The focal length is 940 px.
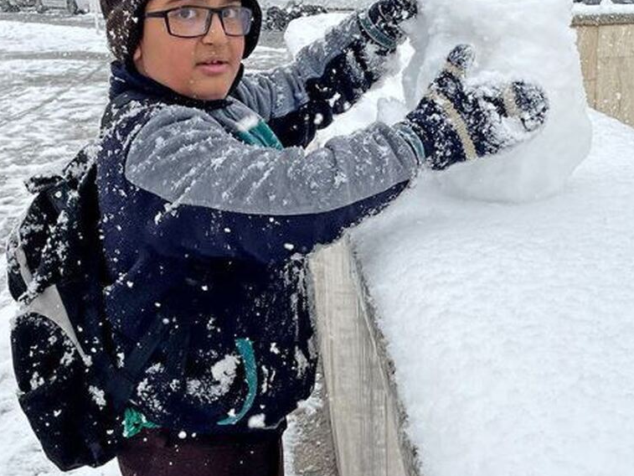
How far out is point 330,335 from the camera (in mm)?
2691

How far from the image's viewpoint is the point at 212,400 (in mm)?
1496

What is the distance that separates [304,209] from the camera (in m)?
1.32

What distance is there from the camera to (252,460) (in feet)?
5.39

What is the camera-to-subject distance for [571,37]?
175cm

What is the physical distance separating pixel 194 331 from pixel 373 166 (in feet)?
1.27

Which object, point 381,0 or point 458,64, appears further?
point 381,0

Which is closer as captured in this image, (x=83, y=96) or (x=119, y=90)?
(x=119, y=90)

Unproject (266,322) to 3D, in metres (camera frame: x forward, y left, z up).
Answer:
(1.54, 0.08, -0.14)

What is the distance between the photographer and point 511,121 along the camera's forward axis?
147 centimetres

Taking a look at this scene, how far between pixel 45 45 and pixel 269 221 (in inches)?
616

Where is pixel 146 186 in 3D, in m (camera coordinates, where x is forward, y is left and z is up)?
(1.36, 0.25, 0.07)

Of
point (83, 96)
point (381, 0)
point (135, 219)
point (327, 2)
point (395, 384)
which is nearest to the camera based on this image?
point (395, 384)

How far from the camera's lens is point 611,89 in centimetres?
610

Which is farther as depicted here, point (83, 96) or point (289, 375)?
point (83, 96)

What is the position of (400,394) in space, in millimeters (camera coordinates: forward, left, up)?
(1064, -95, -177)

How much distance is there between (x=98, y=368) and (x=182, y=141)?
44cm

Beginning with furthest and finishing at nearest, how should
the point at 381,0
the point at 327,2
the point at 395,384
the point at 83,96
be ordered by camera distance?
the point at 327,2
the point at 83,96
the point at 381,0
the point at 395,384

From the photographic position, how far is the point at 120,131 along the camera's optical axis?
1455 mm

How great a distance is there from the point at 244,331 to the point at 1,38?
17515 mm

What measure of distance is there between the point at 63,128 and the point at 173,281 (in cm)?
746

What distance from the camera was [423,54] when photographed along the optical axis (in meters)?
1.86
